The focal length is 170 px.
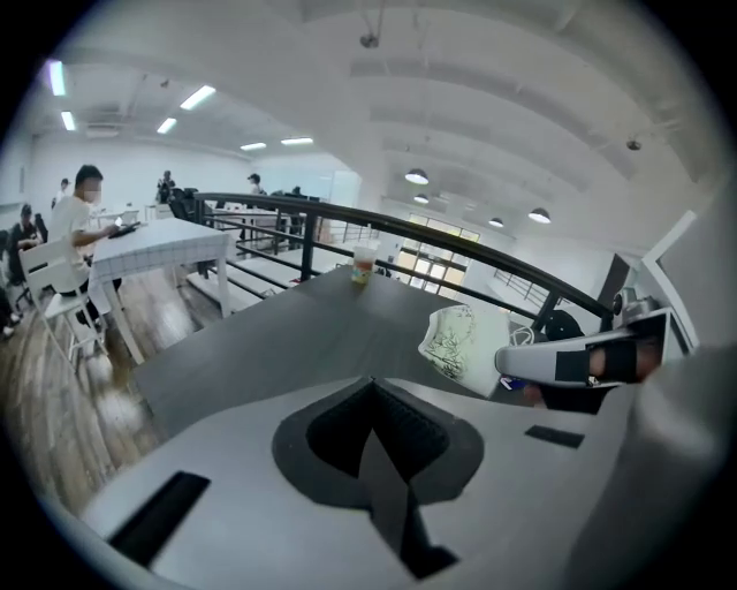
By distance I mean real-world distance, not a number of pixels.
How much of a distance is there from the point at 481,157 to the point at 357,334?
551.8 cm

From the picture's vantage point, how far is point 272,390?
0.20 metres

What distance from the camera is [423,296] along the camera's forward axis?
0.70m

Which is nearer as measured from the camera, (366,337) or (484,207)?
(366,337)

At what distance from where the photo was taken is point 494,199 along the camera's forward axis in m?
4.80

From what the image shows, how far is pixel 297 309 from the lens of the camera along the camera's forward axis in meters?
0.39

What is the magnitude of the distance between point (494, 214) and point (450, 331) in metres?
7.38

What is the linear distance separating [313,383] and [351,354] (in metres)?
0.09

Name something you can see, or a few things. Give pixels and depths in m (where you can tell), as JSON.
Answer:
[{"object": "white table", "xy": [156, 244]}, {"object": "black railing", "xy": [460, 243], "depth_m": 0.731}, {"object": "drink cup", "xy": [364, 264], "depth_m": 0.614}]

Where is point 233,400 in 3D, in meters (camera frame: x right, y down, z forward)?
(-0.176, 0.138, 0.167)

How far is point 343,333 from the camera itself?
0.36 meters

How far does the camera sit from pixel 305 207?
2.895 ft

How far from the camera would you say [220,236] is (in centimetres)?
85.0

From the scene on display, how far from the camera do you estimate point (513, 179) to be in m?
3.58

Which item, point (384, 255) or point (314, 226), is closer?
point (314, 226)

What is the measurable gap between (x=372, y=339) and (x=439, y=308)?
35.6cm

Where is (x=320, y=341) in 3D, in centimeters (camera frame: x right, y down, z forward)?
(-9.6, 9.4, 31.9)

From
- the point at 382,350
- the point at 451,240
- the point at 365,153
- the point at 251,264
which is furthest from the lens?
the point at 365,153
